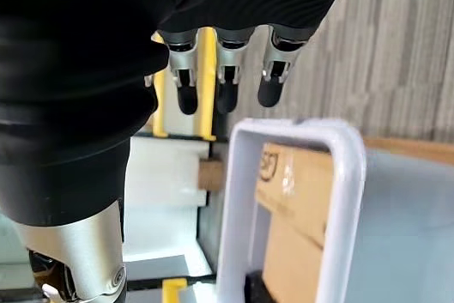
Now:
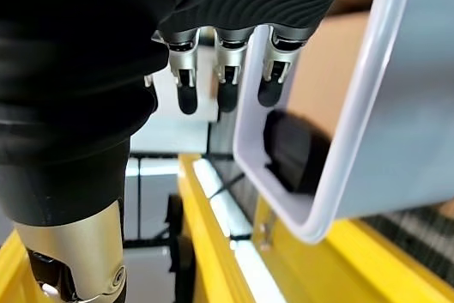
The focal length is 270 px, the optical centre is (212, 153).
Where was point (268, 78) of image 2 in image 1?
on the gripper
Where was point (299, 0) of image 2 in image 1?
on the gripper
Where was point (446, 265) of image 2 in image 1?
out of view
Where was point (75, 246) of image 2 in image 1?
on the gripper
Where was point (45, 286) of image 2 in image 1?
on the gripper
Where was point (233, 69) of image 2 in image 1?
on the gripper
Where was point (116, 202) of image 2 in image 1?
on the gripper
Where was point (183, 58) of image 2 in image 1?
on the gripper
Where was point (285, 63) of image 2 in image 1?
on the gripper
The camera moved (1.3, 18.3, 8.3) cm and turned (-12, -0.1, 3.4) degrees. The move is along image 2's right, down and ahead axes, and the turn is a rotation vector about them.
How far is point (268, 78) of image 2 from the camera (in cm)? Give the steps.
Match in image 1: it moves with the camera, so can't triangulate
Estimated depth ≈ 15.9 cm
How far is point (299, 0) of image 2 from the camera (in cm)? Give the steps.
Match in image 1: it moves with the camera, so can't triangulate
Estimated depth ≈ 8.4 cm
